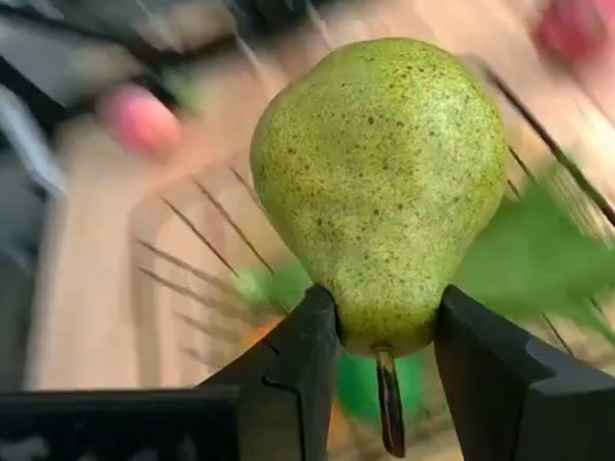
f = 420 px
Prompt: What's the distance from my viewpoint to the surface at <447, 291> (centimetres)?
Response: 9.6 centimetres from the camera.

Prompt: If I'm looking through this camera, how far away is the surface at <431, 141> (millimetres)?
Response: 91 millimetres, roughly.

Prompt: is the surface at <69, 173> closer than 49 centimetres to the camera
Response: no

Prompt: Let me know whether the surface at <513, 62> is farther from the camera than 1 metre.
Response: no

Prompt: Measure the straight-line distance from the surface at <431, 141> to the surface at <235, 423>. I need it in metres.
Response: Around 0.075 metres, point to point.

